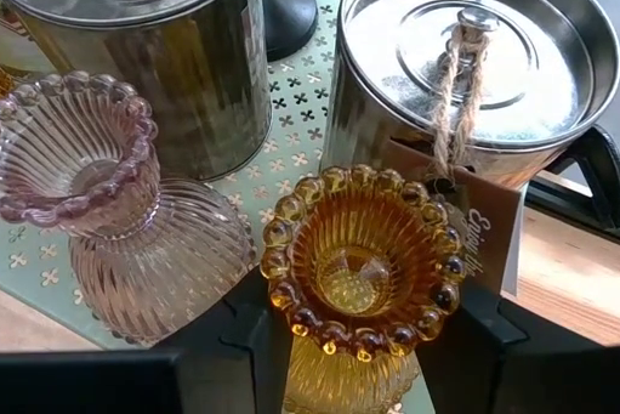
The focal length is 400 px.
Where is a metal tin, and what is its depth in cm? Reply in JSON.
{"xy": [165, 32], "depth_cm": 10.5}
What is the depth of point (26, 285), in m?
0.15
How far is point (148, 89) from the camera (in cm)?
11.9
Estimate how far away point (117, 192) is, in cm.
7.5
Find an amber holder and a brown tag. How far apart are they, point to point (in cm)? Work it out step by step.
Amber holder: pixel (362, 266), depth ≈ 9.4 cm
Brown tag: pixel (485, 203), depth ≈ 10.4 cm
Difference across the image ≈ 3.7 cm
Depth difference = 10.4 - 9.4 = 1.0 cm
Distance = sqrt(difference across the image^2 + depth difference^2) = sqrt(3.7^2 + 1.0^2) = 3.8 cm
